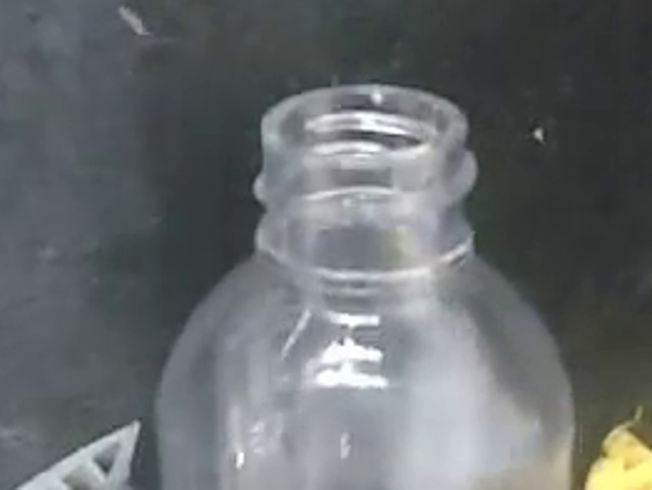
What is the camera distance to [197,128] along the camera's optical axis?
12.0 cm

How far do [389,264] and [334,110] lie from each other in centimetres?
1.7

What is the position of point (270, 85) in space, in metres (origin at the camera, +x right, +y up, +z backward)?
(-0.006, 0.017, -0.119)

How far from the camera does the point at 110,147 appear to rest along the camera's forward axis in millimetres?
120

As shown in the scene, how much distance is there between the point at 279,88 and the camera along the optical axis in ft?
0.391

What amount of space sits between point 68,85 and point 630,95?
6.0cm

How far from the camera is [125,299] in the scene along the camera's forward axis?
12.8cm

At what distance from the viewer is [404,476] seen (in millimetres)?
104

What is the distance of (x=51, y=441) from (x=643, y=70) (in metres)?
0.080

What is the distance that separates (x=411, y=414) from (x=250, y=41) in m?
0.042

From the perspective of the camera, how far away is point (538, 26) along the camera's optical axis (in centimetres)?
12.0

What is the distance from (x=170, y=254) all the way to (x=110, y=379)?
0.059 feet

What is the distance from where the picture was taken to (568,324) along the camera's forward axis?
0.447ft

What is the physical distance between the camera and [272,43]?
117mm

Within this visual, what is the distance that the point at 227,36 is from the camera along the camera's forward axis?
11.6 centimetres

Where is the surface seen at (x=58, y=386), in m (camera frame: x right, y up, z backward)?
(-0.032, -0.017, -0.132)

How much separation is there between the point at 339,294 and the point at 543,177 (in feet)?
0.110

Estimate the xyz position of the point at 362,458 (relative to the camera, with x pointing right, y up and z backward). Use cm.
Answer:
(0.3, -2.0, -10.3)
